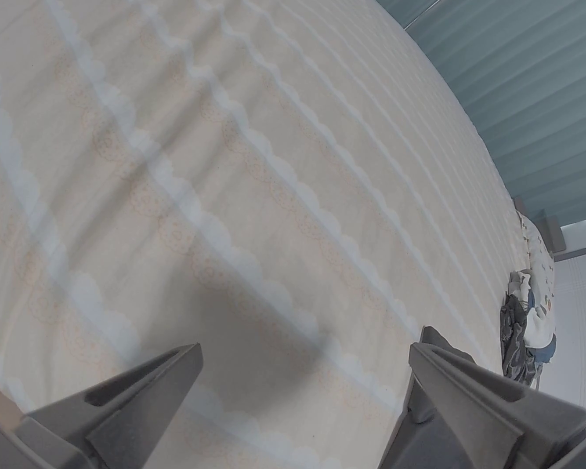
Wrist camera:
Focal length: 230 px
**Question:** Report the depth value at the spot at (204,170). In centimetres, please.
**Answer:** about 14.0 cm

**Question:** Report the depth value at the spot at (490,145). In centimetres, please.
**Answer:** about 108.9 cm

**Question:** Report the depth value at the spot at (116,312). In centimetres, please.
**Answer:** about 9.5 cm

